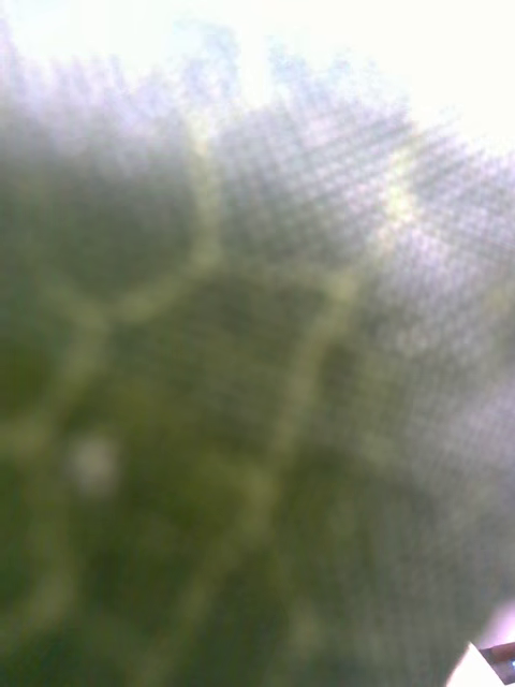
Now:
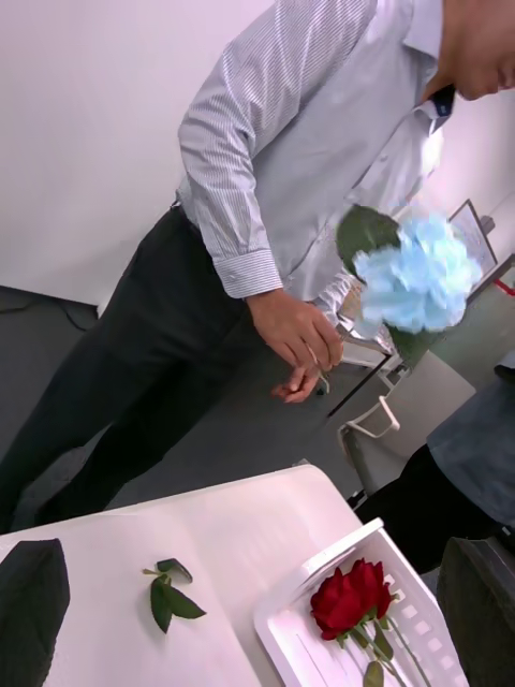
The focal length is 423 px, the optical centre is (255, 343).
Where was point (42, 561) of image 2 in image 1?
on the gripper
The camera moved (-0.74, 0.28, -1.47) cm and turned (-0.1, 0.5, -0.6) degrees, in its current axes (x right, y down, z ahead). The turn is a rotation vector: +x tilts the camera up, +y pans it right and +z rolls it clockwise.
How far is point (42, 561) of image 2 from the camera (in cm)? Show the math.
In image 1: it moves with the camera, so can't triangulate
Depth ≈ 8.9 cm
